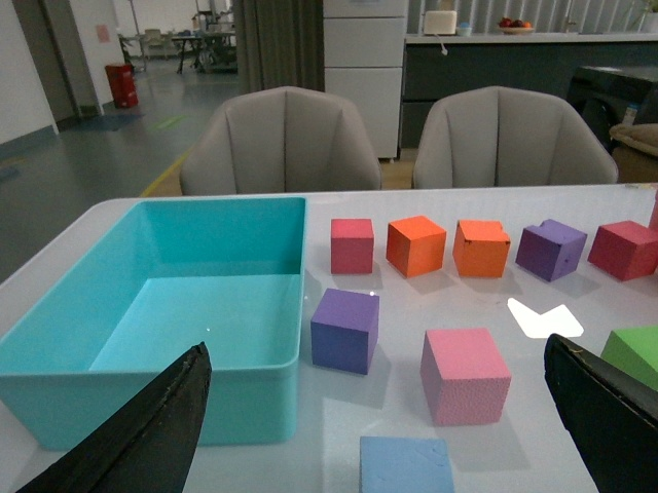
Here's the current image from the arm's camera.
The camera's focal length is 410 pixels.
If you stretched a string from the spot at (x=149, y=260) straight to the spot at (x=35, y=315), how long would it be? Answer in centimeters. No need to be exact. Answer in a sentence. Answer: Measured in 3D, the distance from the spot at (x=149, y=260) to the spot at (x=35, y=315) is 23 cm.
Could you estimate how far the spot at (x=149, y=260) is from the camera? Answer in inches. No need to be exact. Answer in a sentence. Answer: The camera sees the spot at (x=149, y=260) at a depth of 23 in.
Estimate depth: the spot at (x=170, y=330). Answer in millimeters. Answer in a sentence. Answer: The range from the camera to the spot at (x=170, y=330) is 493 mm.
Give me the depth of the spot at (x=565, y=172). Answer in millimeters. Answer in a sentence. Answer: The distance between the lens and the spot at (x=565, y=172) is 1050 mm.
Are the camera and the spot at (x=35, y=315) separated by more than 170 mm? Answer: yes
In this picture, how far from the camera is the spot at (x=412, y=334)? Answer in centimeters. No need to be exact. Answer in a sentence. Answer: From the lens, the spot at (x=412, y=334) is about 48 cm away.
